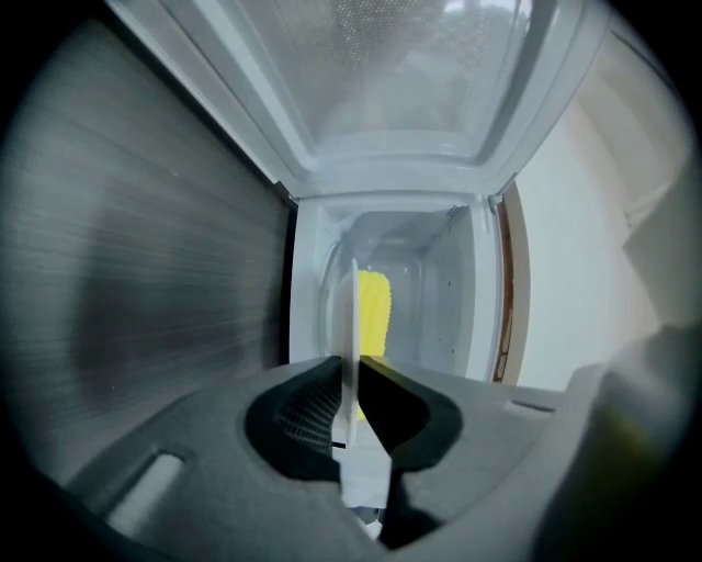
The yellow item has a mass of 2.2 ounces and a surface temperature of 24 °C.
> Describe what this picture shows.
A gripper with dark fingertips holds a thin white object edge-on in front of an open white appliance that looks like a microwave, with a bright yellow item in view.
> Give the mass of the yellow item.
2.2 ounces
> Depth estimate for the spot at pixel (430, 339), please.
Relative to the camera, the spot at pixel (430, 339) sits at a depth of 33.9 cm.
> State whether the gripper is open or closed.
Closed on a thin object
> Where along the depth axis is the spot at pixel (433, 158), counting from the camera?
The range from the camera to the spot at pixel (433, 158) is 11.6 cm.
> What distance is there between the point seen at (374, 313) and the spot at pixel (236, 292)?
The Euclidean distance from the point seen at (374, 313) to the spot at pixel (236, 292) measures 12.3 cm.
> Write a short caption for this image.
A gripper holding a thin white object at an open white appliance.
